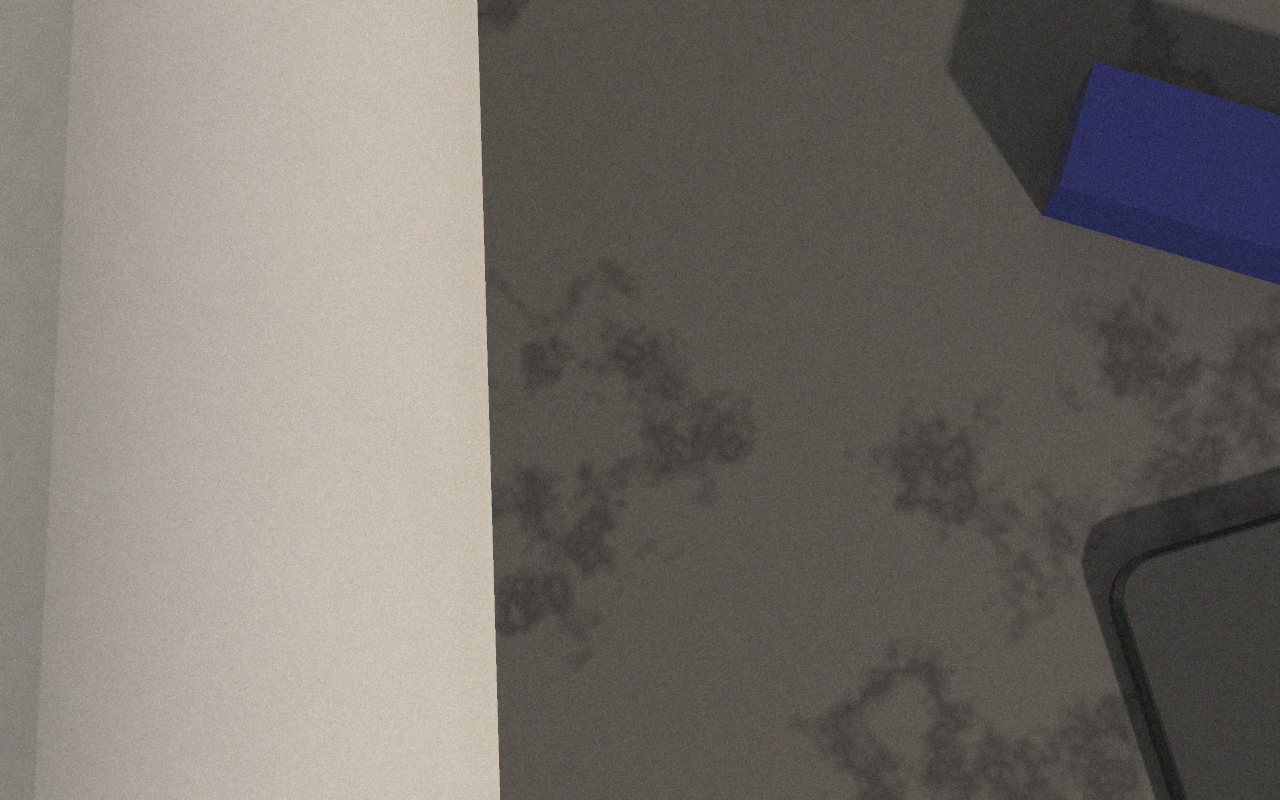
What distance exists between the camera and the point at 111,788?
0.29m

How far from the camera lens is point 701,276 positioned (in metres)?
0.61

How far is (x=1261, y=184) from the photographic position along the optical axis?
591 millimetres

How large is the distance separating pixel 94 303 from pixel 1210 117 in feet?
1.10

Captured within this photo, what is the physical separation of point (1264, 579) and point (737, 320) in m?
0.13

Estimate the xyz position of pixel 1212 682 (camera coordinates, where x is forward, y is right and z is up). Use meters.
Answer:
(0.588, 0.121, -0.060)

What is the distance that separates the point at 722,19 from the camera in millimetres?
622

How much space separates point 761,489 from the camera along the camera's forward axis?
1.976 feet

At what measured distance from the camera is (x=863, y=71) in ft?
2.04

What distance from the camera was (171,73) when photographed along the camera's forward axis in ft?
1.09

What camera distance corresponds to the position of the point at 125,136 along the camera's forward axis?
1.076 feet

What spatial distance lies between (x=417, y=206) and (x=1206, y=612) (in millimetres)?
297

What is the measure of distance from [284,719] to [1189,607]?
0.33 metres

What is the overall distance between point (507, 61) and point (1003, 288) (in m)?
0.12

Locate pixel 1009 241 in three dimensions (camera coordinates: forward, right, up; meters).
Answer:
(0.614, 0.082, 0.035)

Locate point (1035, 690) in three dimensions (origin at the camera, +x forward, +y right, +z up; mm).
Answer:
(595, 85, -62)

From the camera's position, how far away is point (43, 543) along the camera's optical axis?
30.5 cm

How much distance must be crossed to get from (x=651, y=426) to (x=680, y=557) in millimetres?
29
